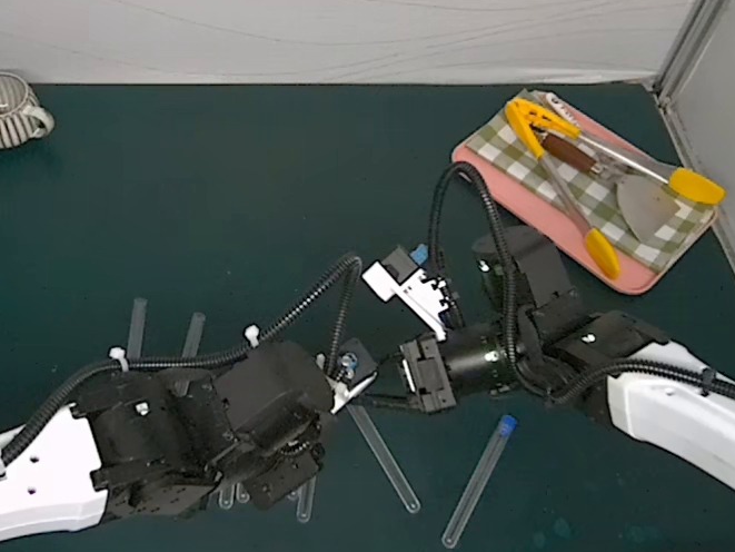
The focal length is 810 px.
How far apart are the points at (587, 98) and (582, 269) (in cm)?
33.5
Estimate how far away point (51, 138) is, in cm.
114.6
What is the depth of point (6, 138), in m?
1.123
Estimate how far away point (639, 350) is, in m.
0.603
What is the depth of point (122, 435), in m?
0.506
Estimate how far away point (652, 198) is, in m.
1.094
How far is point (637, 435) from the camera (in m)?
0.596
